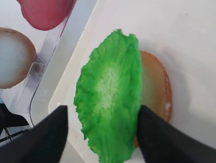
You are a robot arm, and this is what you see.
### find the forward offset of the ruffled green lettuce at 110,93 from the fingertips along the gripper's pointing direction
1.4cm.

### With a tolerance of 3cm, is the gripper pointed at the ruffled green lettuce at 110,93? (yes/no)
Yes.

